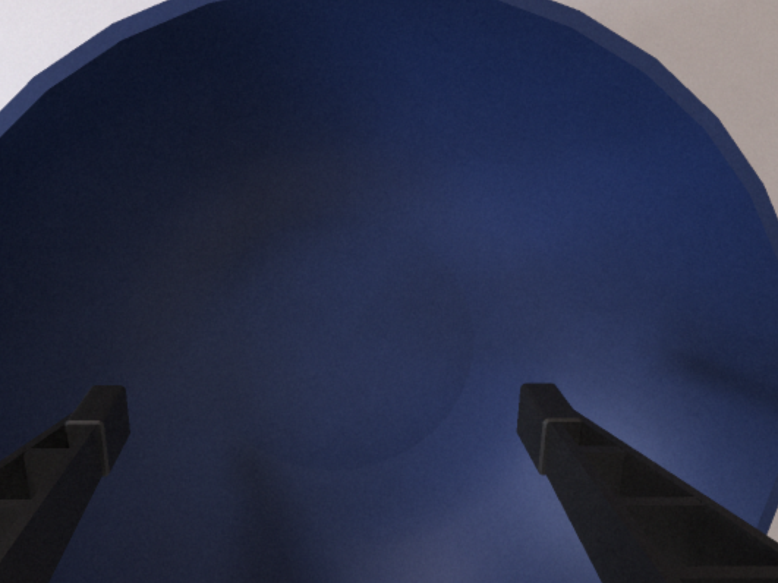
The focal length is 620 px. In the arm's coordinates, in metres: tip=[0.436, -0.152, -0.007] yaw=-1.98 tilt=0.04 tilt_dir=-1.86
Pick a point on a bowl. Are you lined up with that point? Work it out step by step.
Bowl: pixel (343, 289)
Going straight down, the gripper lands at: (315, 325)
Error right in the picture ≈ 0.007 m
Error up in the picture ≈ 0.011 m
Picture right, in the arm's axes = (cos(yaw), sin(yaw)) = (cos(-1.98), sin(-1.98)) = (-0.398, -0.917)
Picture up, in the arm's axes = (-sin(yaw), cos(yaw)) = (0.917, -0.398)
Move = error right · picture right + error up · picture up = 0.007 · (-0.398, -0.917) + 0.011 · (0.917, -0.398) = (0.007, -0.011) m
Goal = tip + move = (0.436, -0.152) + (0.007, -0.011) = (0.443, -0.163) m
Length of the move = √(0.007² + (-0.011)²) = 0.013 m
Lined up (within 0.02 m)? 0.013 < 0.02, so yes
